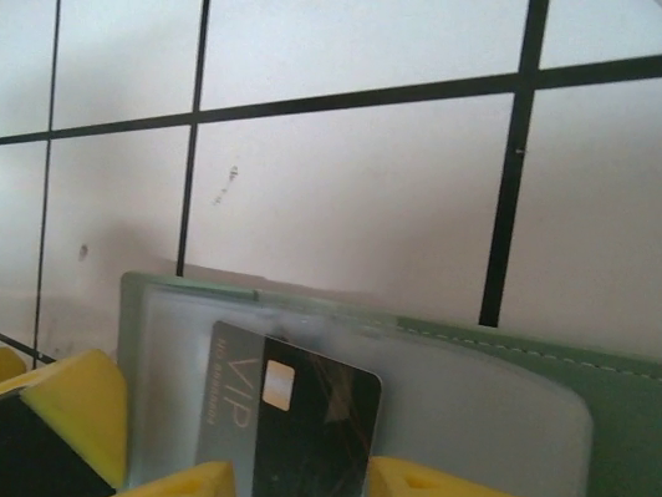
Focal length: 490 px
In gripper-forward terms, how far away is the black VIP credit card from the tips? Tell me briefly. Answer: 1.2 inches along the approach axis.
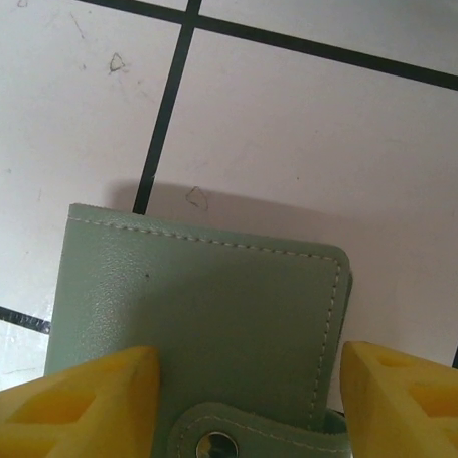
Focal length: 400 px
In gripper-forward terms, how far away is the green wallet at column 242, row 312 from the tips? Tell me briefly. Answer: 0.2 inches along the approach axis.
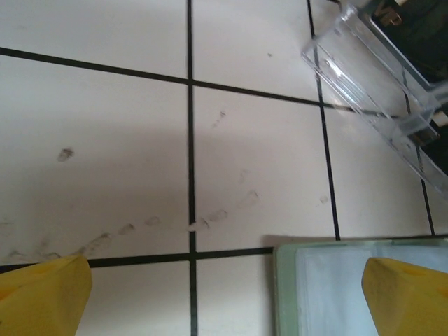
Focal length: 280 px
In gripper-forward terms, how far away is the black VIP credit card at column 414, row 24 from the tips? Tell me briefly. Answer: 5.7 inches along the approach axis.
